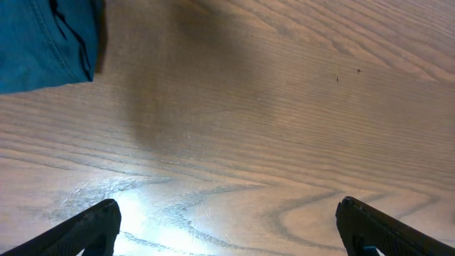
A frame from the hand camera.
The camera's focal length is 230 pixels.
What lateral and vertical jog brings the TCP onto the line toward the navy garment seen at (47, 27)? -> left 13.6 cm, then up 6.5 cm
Would the navy garment seen at (47, 27) remain out ahead of the end effector after it moves 27 cm forward? Yes or no? -> no
